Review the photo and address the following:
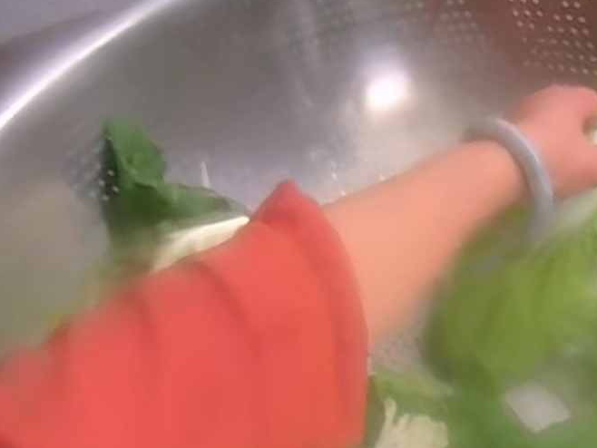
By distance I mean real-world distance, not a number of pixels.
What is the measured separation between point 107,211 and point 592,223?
1.086ft

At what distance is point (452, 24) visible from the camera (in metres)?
0.55

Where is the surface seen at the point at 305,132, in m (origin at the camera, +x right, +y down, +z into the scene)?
(0.006, -0.075, 0.564)

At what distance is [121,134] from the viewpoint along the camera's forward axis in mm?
469

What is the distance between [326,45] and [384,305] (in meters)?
0.28

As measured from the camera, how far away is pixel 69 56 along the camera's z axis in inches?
18.23

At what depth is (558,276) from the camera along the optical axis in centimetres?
44.6

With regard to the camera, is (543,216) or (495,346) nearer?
(543,216)

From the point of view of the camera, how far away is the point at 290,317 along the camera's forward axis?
0.885ft

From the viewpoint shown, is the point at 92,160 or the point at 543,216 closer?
the point at 543,216

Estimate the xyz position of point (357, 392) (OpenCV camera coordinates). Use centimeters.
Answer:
(2.5, 6.8, 28.5)

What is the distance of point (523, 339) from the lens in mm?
445

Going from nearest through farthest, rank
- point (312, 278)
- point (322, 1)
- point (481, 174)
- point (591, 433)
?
point (312, 278) → point (481, 174) → point (591, 433) → point (322, 1)

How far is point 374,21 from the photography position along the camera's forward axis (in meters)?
0.54

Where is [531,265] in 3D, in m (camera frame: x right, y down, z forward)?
(0.156, 0.028, 0.448)

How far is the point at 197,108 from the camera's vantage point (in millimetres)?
521

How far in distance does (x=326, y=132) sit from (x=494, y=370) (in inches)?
9.32

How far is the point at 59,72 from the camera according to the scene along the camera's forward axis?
460mm

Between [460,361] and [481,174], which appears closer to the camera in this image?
[481,174]

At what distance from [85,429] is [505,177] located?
0.23m

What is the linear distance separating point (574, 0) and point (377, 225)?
31.4cm

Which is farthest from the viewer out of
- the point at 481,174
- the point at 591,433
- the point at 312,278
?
the point at 591,433

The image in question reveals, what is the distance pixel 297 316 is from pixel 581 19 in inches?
15.43
